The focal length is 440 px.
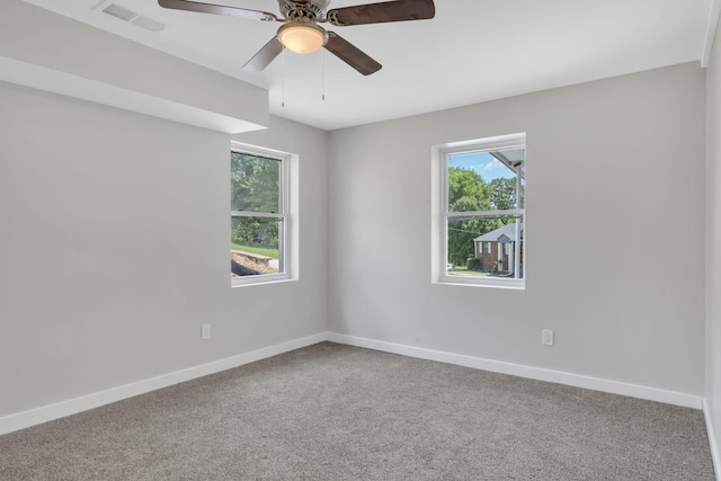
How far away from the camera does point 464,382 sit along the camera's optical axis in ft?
11.6

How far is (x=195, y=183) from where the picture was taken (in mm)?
3672

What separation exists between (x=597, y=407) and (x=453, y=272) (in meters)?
1.69

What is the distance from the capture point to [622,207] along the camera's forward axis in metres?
3.23

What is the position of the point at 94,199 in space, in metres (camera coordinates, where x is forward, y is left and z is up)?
(3.03, 1.82, 0.28)

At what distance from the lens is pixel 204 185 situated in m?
3.74

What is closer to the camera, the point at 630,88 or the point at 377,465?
the point at 377,465

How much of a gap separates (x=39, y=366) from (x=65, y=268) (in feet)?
2.04

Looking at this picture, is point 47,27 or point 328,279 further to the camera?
point 328,279

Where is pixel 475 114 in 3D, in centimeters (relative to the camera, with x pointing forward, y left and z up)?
(393, -103, 112)

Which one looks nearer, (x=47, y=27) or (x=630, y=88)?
(x=47, y=27)

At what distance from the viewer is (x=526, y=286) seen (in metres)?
3.68

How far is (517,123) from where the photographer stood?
3.70 metres

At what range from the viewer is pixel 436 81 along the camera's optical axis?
3.38 m

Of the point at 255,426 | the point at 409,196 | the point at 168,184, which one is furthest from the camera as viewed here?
the point at 409,196

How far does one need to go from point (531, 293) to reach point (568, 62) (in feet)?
5.81

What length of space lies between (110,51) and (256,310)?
2426 millimetres

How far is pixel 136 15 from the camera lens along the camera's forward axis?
7.94ft

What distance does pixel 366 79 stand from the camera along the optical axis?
3332 millimetres

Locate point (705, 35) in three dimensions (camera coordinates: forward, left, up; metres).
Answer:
(2.58, -2.01, 1.19)

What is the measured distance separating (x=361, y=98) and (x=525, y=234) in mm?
1802

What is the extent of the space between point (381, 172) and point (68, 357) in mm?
3073

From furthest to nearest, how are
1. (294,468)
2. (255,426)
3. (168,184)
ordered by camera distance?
1. (168,184)
2. (255,426)
3. (294,468)
